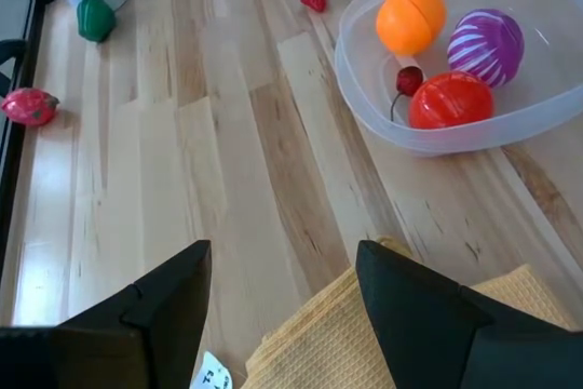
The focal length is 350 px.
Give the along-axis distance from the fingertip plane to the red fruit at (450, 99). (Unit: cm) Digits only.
15.7

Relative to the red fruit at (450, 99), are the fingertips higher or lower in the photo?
lower

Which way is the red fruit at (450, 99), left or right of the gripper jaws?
right

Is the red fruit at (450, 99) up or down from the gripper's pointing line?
up

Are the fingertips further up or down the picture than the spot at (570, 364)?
up

